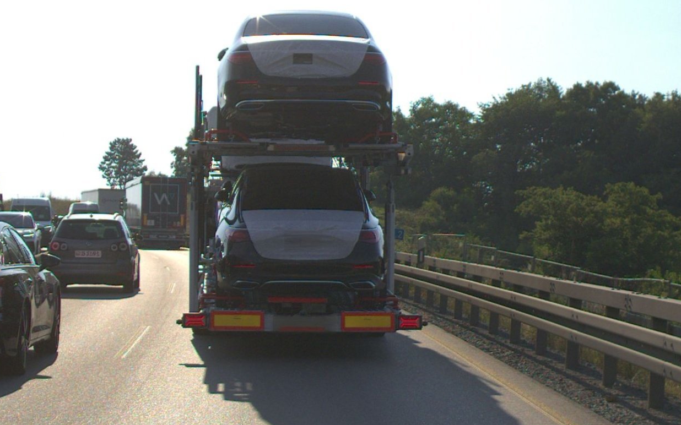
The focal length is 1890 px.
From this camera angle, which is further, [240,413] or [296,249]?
[296,249]

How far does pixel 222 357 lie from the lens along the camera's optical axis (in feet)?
65.0

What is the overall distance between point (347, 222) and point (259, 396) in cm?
386

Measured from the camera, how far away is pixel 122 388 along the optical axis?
1643 cm

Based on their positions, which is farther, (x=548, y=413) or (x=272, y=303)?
(x=272, y=303)

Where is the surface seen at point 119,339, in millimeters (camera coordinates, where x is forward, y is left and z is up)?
(22802, 2668, -1524)

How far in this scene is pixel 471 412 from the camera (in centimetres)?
1497

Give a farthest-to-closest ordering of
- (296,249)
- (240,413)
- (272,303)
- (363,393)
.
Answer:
(272,303)
(296,249)
(363,393)
(240,413)

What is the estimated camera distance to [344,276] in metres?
21.1

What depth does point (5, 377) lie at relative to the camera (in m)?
17.2

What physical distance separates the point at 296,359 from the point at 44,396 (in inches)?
193

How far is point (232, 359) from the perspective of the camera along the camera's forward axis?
1998cm

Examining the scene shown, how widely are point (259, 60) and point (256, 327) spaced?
2721 mm

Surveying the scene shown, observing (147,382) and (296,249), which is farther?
(296,249)

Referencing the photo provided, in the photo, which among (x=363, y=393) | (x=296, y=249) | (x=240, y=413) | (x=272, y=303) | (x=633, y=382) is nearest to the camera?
(x=240, y=413)

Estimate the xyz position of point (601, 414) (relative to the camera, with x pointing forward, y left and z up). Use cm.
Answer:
(1486, -205, -158)

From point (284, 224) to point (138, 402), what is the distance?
171 inches

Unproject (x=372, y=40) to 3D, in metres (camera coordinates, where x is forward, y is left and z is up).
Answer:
(19.43, -0.33, 1.76)

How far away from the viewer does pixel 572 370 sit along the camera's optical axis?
19.4 m

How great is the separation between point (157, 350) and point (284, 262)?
2475 millimetres

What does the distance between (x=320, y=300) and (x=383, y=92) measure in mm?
2857

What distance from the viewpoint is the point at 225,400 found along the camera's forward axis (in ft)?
50.8

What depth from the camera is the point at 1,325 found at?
52.8 feet
